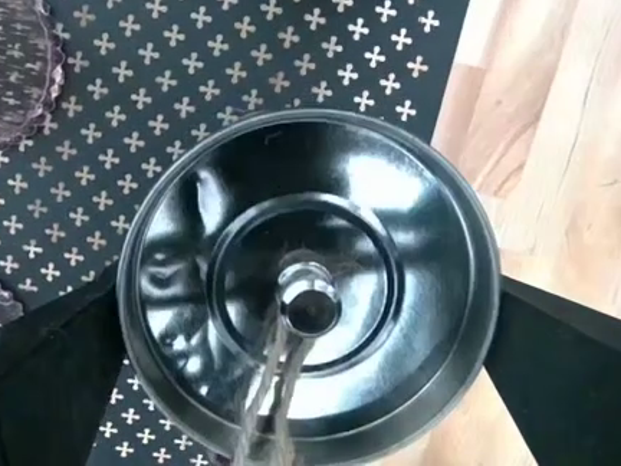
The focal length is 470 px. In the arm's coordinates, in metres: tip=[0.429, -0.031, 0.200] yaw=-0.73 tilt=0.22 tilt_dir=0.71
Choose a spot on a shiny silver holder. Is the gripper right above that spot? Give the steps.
Shiny silver holder: at (309, 294)
Where the gripper would land: (304, 292)
Error right in the picture ≈ -0.002 m
Error up in the picture ≈ 0.006 m
Picture right, in the arm's axes = (cos(yaw), sin(yaw)) = (cos(-0.73), sin(-0.73)) = (0.745, -0.667)
Picture up, in the arm's axes = (-sin(yaw), cos(yaw)) = (0.667, 0.745)
Move = error right * picture right + error up * picture up = -0.002 * (0.745, -0.667) + 0.006 * (0.667, 0.745) = (0.003, 0.006) m
Target = tip + move = (0.429, -0.031) + (0.003, 0.006) = (0.432, -0.025) m
Length of the move = sqrt(0.003^2 + 0.006^2) = 0.007 m
Lined up (within 0.02 m)? 0.007 < 0.02, so yes
